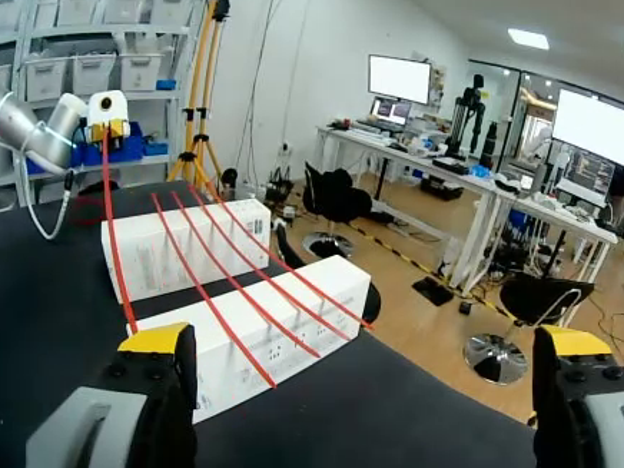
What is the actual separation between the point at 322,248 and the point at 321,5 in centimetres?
242.2

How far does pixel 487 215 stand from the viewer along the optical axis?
1.585 m

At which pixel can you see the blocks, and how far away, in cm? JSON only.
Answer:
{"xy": [259, 329], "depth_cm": 27.1}

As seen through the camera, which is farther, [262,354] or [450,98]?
[450,98]

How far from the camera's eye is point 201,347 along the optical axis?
23.9cm

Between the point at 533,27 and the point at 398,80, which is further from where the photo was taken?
the point at 533,27

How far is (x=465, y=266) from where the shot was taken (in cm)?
178.4

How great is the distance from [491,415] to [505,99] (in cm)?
576.4

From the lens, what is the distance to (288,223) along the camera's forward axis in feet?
7.838

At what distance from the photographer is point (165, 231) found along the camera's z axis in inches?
15.67

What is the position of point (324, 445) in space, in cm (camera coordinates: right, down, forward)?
(0.1, 22.4, 26.2)

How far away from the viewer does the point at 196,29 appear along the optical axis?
4.923 feet

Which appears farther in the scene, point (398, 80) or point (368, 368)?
point (398, 80)

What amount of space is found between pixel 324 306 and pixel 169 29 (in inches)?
72.65

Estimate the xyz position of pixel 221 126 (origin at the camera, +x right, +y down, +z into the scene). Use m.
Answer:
(-0.834, -0.916, 2.474)

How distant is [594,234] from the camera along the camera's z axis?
1.026 m

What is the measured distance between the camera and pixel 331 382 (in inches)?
13.38

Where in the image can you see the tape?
(223,275)

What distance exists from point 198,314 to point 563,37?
14.908 ft
